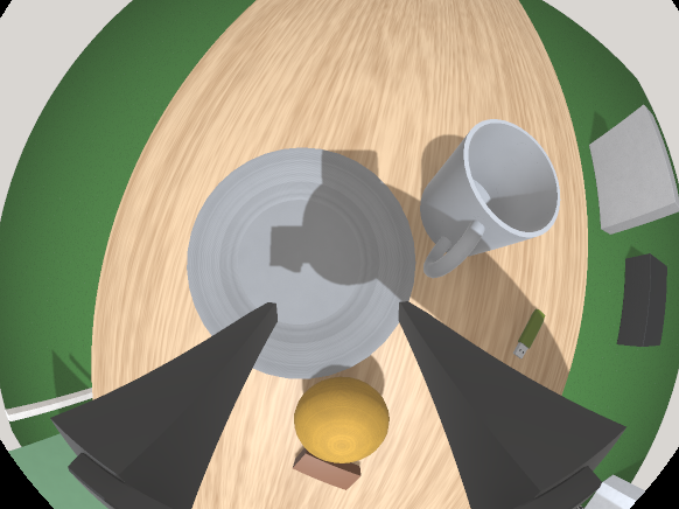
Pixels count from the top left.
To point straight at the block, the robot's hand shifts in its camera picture down.
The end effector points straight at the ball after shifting 0.002 m right and 0.067 m down.
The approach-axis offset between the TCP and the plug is 0.047 m.
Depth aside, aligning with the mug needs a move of 0.142 m right and 0.074 m up.
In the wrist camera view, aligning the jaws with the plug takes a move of 0.178 m right and 0.059 m down.
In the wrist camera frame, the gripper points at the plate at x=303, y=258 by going up.
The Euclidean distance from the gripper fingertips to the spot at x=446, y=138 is 0.199 m.
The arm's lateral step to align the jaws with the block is 0.010 m left.
